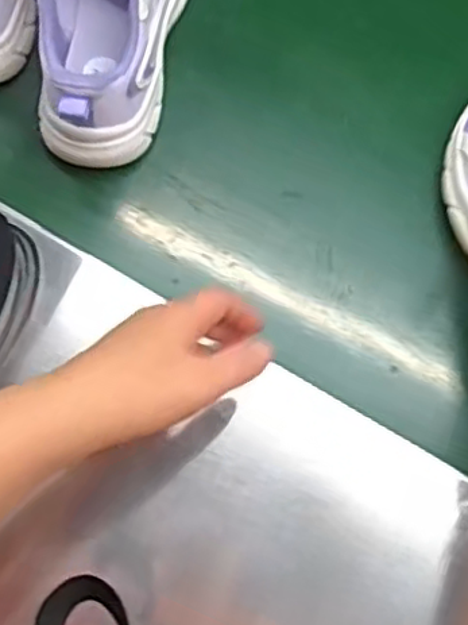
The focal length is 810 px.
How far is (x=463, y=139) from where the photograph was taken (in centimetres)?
52.1

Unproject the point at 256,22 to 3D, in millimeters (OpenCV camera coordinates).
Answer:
(17, -207, 561)

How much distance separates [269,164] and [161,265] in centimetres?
10.2

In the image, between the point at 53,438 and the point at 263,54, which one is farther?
the point at 263,54

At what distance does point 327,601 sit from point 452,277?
1.012 feet

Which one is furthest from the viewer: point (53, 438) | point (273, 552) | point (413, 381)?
point (273, 552)

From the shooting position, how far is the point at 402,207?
54.3cm

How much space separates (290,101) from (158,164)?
103 mm

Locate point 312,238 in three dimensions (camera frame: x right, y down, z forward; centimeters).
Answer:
(5.3, -5.0, 54.4)

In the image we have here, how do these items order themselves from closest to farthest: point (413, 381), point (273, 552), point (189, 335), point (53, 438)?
point (53, 438), point (189, 335), point (413, 381), point (273, 552)

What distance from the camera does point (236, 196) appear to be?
1.793 ft

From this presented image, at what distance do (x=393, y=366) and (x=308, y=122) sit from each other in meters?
0.17

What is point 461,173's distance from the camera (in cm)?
51.7

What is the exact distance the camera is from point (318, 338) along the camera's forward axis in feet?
1.73

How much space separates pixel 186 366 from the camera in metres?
0.38

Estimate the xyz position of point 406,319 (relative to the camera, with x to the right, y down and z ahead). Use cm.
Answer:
(11.3, 0.4, 53.8)

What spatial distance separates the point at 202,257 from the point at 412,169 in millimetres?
154

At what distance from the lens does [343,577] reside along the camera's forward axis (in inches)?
27.18

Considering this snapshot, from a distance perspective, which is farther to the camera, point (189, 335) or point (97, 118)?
point (97, 118)

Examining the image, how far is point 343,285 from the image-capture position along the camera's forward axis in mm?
540

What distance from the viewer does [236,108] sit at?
551 mm

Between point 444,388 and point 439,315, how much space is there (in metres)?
0.05

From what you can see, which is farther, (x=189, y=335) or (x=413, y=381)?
(x=413, y=381)
